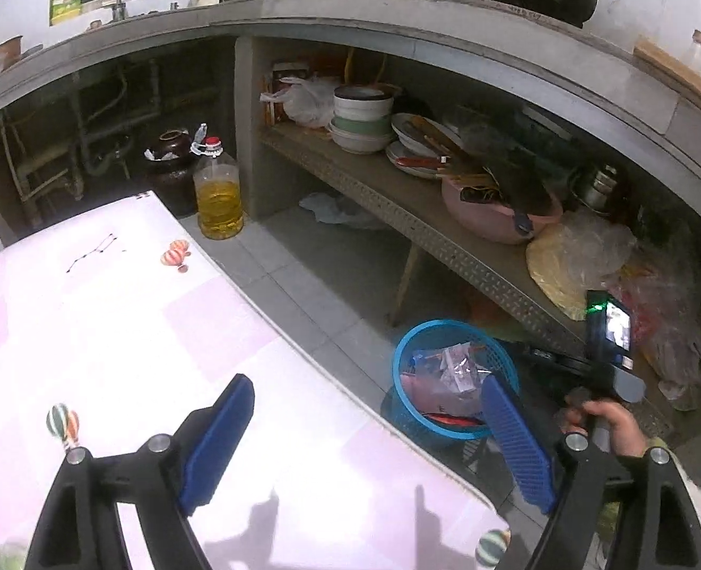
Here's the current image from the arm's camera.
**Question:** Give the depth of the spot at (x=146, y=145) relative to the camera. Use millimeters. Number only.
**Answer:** 1098

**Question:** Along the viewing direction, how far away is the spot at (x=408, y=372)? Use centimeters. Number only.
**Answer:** 63.3

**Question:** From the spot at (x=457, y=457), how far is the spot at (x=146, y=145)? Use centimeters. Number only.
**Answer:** 155.9

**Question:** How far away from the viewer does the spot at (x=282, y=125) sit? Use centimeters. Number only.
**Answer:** 89.7

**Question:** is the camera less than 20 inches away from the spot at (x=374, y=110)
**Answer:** no

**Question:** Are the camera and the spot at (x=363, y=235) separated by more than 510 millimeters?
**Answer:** yes

